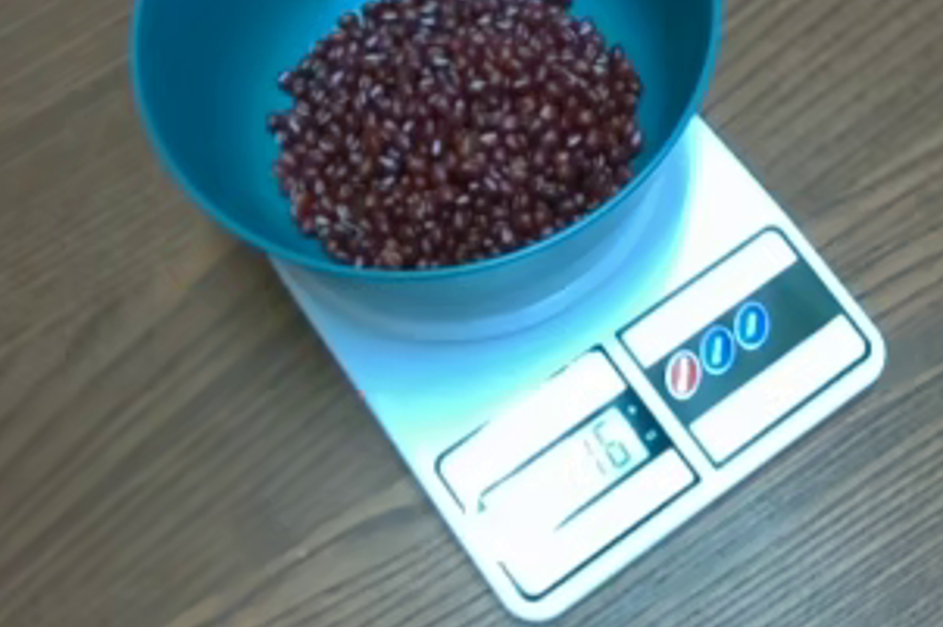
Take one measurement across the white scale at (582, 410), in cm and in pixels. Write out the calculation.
Actual size ~ 15.1 cm
Opposite edges: (402, 452), (771, 201)
Size in pixels = sqrt((771 - 402)**2 + (452 - 201)**2) = 446 px
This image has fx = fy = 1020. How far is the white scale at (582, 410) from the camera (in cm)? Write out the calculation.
Depth = focal length * actual size / size in pixels = 1020 * 15.1 / 446 = 34.5 cm
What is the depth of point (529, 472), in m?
0.327
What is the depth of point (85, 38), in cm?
41.4
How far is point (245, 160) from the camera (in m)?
0.328
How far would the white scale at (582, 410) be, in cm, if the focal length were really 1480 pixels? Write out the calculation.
Depth = focal length * actual size / size in pixels = 1480 * 15.1 / 446 = 50.1 cm
